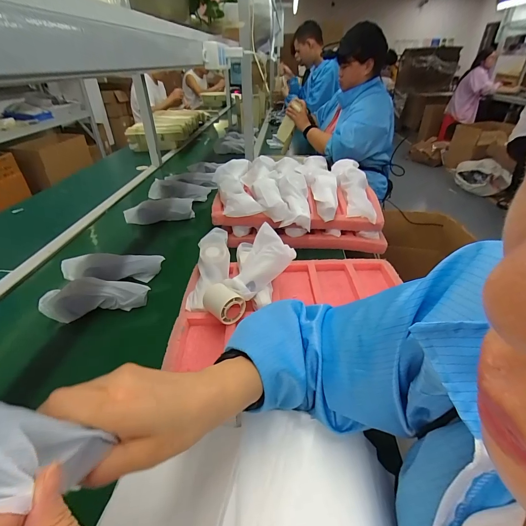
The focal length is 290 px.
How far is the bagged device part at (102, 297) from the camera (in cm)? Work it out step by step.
Edges: (38, 309), (149, 287)
Physical size ≈ 22.4 cm
Size in pixels = sqrt((149 - 38)^2 + (309 - 287)^2) = 113 px
Distance = focal length * physical size / size in pixels = 290 * 22.4 / 113 = 57.5 cm
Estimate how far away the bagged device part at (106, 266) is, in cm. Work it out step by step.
Edges: (60, 265), (161, 269)
Physical size ≈ 22.2 cm
Size in pixels = sqrt((161 - 60)^2 + (269 - 265)^2) = 101 px
Distance = focal length * physical size / size in pixels = 290 * 22.2 / 101 = 63.7 cm
